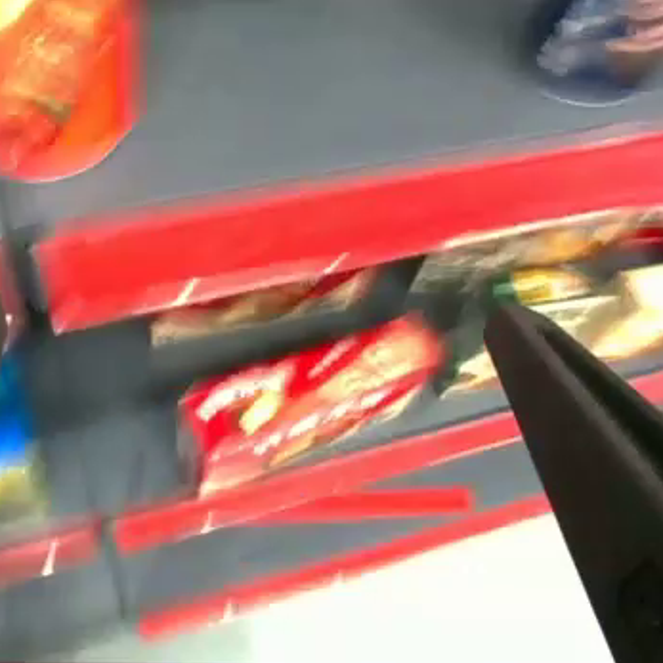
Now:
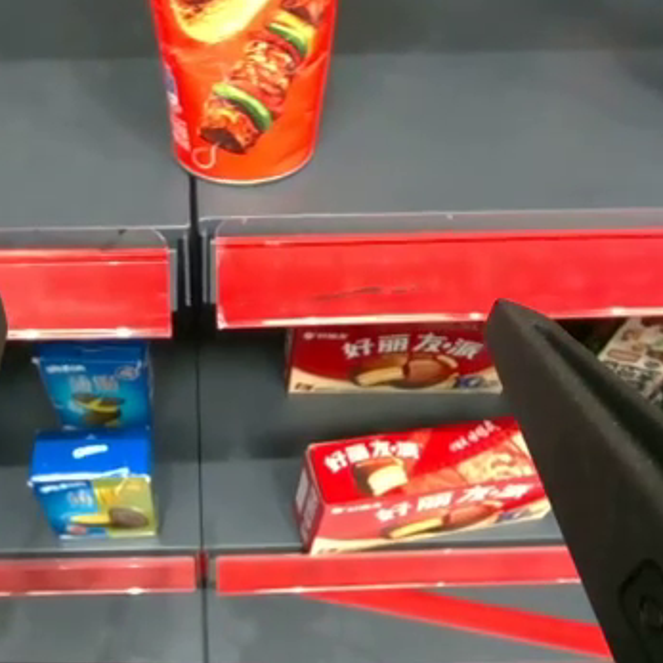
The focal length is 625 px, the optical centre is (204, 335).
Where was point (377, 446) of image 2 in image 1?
[241, 388]
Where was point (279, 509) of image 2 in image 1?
[163, 458]
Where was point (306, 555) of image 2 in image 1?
[195, 500]
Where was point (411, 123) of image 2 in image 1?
[215, 88]
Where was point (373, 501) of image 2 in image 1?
[247, 440]
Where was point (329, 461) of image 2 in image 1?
[200, 412]
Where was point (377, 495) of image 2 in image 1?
[250, 434]
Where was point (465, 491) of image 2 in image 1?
[328, 412]
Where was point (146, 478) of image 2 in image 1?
[22, 468]
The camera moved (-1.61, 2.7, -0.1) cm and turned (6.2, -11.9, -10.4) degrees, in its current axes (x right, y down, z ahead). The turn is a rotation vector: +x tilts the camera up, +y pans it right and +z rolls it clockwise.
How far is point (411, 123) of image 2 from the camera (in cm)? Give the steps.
Match in image 1: (215, 88)
Lens distortion: small
With the camera's turn undone = (215, 88) rotated by (-6.2, 11.9, 10.4) degrees = (383, 174)
Disparity in y = 174 − 123 = 51 px
Pixels from centre = 174 − 335 = -161 px
Depth = (focal length × move down − pixels from centre × move ahead) ÷ disparity = (625 × 2.7 − (-161) × (-0.1)) ÷ 51 = (1687.5 − 16.1) ÷ 51 = 1671.4 ÷ 51 = 32.8 cm
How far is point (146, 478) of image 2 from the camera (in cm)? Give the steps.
Match in image 1: (22, 468)
Lens distortion: small
With the camera's turn undone = (22, 468) rotated by (-6.2, 11.9, 10.4) degrees = (127, 510)
Disparity in y = 510 − 478 = 32 px
Pixels from centre = 510 − 335 = 175 px
Depth = (focal length × move down − pixels from centre × move ahead) ÷ disparity = (625 × 2.7 − 175 × (-0.1)) ÷ 32 = (1687.5 − (-17.5)) ÷ 32 = 1705 ÷ 32 = 53.3 cm
